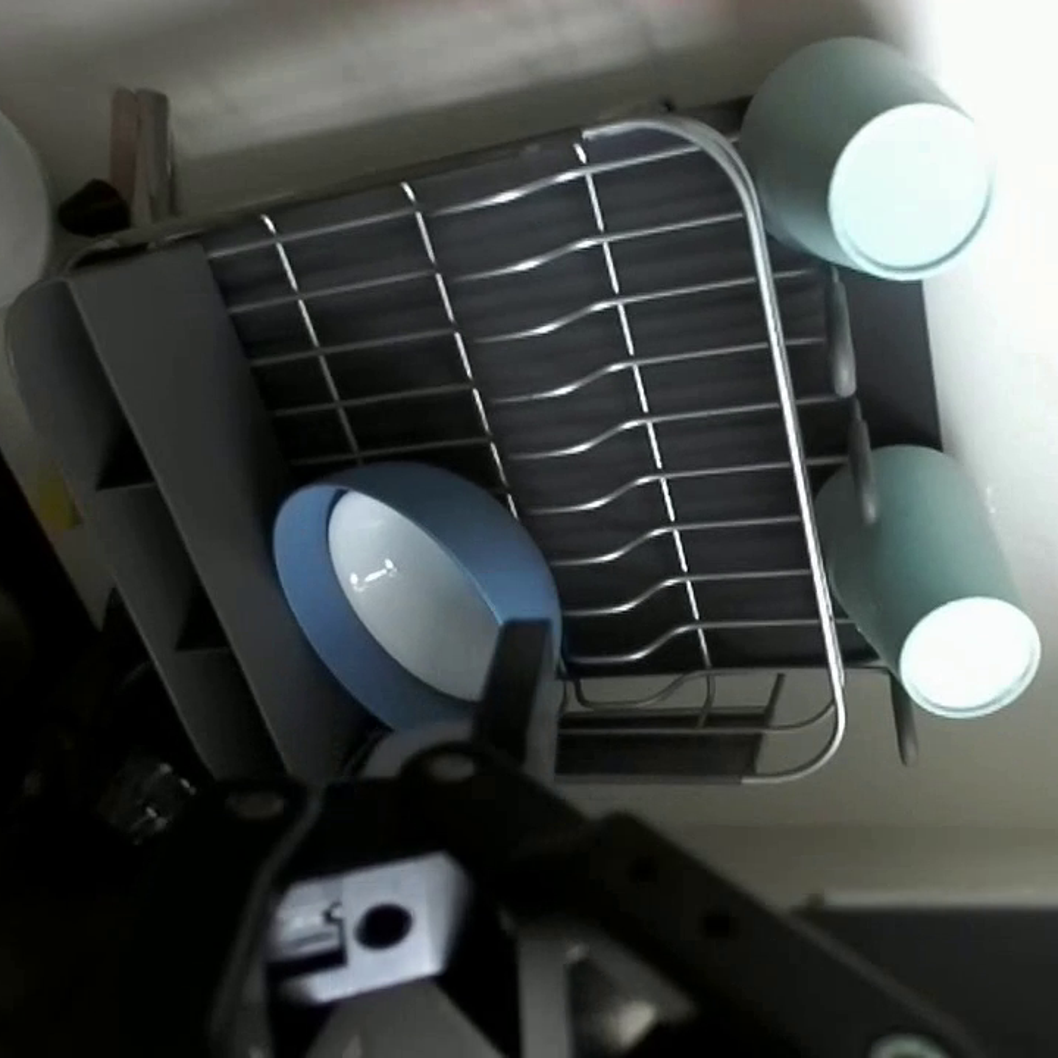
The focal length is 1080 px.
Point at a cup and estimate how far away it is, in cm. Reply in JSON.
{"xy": [920, 578], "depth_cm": 43.7}
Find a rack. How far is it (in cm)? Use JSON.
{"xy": [528, 318], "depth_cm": 54.3}
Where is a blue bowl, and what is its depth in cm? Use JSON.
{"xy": [490, 545], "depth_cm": 52.8}
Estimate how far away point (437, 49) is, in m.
0.535
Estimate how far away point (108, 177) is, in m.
0.625
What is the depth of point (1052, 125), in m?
0.471
